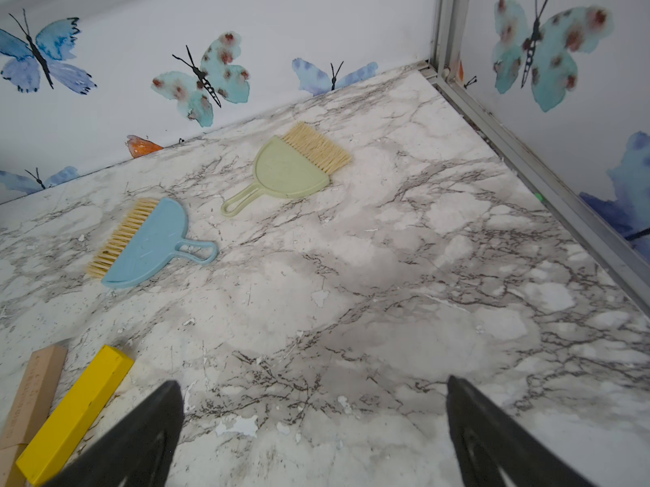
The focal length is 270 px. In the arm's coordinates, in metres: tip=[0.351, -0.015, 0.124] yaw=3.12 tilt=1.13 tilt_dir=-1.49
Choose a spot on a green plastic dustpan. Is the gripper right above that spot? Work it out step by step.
Green plastic dustpan: at (291, 173)
Going straight down, the gripper lands at: (343, 432)
Error right in the image ≈ -0.043 m
Error up in the image ≈ 0.245 m
Image right, in the arm's axes = (cos(yaw), sin(yaw)) = (cos(3.12), sin(3.12)) = (-1.000, 0.022)
Image up, in the arm's axes = (-sin(yaw), cos(yaw)) = (-0.022, -1.000)
Move = error right · image right + error up · image up = -0.043 · (-1.000, 0.022) + 0.245 · (-0.022, -1.000) = (0.038, -0.246) m
Goal = tip + move = (0.351, -0.015) + (0.038, -0.246) = (0.389, -0.261) m
Distance to move = √(0.038² + (-0.246)²) = 0.249 m
Lined up (within 0.02 m)? 0.249 ≥ 0.02, so no
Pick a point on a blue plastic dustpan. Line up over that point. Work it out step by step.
Blue plastic dustpan: at (151, 248)
Going straight down, the gripper lands at: (343, 432)
Error right in the image ≈ -0.211 m
Error up in the image ≈ 0.168 m
Image right, in the arm's axes = (cos(yaw), sin(yaw)) = (cos(3.12), sin(3.12)) = (-1.000, 0.022)
Image up, in the arm's axes = (-sin(yaw), cos(yaw)) = (-0.022, -1.000)
Move = error right · image right + error up · image up = -0.211 · (-1.000, 0.022) + 0.168 · (-0.022, -1.000) = (0.207, -0.173) m
Goal = tip + move = (0.351, -0.015) + (0.207, -0.173) = (0.558, -0.188) m
Distance to move = √(0.207² + (-0.173)²) = 0.270 m
Lined up to begin with (within 0.02 m)? 0.270 ≥ 0.02, so no
